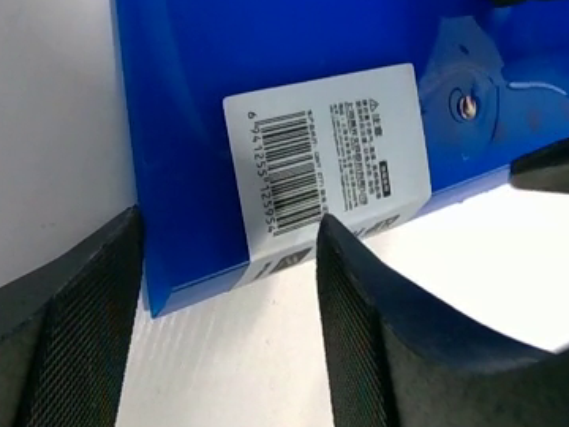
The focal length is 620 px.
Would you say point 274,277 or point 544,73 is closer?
point 274,277

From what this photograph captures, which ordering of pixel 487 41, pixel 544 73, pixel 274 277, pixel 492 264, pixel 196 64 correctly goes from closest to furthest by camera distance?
1. pixel 196 64
2. pixel 274 277
3. pixel 487 41
4. pixel 544 73
5. pixel 492 264

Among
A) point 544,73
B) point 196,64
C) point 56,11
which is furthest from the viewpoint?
point 544,73

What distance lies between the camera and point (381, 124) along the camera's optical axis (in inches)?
7.03

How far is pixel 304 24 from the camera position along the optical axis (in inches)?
6.26

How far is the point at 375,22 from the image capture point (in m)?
0.17

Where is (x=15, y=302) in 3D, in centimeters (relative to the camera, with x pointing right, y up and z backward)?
(-3.9, -1.3, -8.9)

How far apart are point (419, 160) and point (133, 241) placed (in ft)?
0.31

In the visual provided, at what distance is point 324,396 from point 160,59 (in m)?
0.13

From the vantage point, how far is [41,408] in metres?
0.08

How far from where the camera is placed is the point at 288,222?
16.4 centimetres

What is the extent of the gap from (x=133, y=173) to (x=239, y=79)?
3.5 centimetres

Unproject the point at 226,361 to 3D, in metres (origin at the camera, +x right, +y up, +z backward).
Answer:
(-0.017, -0.042, -0.181)

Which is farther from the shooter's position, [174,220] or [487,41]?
[487,41]

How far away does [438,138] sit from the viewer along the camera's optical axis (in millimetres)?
198

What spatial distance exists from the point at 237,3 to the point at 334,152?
0.158ft

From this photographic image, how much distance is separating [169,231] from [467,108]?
11.1cm

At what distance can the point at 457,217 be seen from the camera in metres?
0.23

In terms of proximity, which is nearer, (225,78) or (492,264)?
(225,78)

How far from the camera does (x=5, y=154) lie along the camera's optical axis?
0.410ft

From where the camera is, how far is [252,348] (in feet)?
0.61

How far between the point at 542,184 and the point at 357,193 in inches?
2.01

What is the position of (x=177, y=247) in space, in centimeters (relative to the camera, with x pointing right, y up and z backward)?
(-2.6, -0.8, -15.2)
